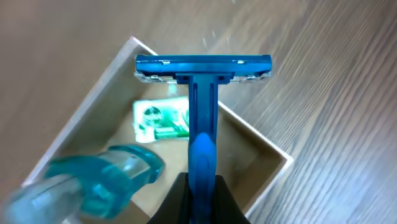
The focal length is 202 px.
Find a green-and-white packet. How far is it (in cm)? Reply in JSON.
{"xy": [160, 119], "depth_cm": 26.2}
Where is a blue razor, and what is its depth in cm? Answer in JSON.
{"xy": [203, 69], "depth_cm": 7.7}
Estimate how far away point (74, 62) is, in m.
0.315
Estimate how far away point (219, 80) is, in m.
0.082
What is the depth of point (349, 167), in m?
0.259
